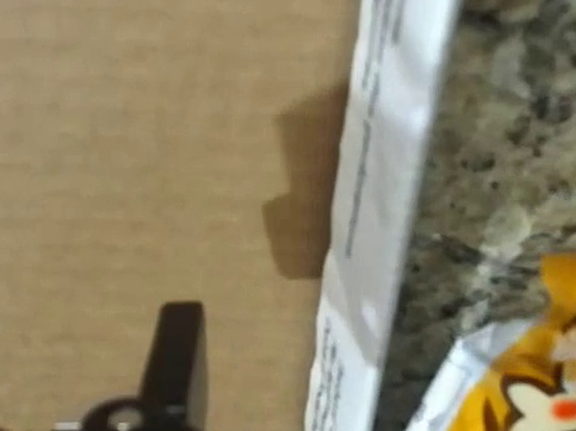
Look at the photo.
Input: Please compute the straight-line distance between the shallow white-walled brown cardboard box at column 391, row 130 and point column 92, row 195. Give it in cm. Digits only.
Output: 6.3
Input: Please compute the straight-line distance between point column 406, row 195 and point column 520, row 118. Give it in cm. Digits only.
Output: 3.8
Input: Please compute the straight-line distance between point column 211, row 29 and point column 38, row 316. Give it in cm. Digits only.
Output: 7.7
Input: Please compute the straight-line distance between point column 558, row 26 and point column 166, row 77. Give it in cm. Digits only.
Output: 7.0
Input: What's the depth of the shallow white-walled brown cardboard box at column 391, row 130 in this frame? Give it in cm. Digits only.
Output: 14.3
